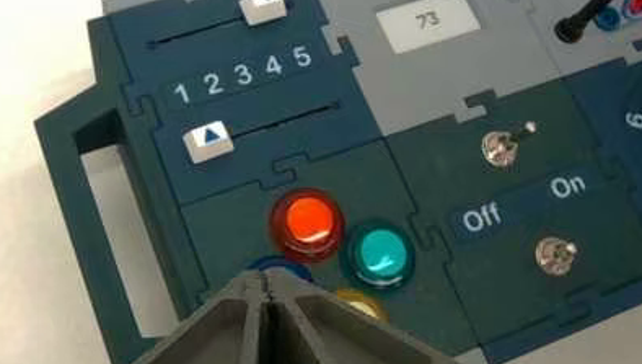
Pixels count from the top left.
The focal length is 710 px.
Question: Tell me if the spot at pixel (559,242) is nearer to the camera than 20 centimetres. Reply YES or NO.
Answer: NO

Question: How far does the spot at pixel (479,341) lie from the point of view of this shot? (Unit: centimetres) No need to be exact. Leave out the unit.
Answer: 31

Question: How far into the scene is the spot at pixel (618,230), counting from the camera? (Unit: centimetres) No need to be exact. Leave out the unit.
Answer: 34

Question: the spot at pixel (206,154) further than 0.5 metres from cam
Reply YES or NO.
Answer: NO

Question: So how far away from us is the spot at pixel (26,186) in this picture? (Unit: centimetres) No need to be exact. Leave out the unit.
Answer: 37

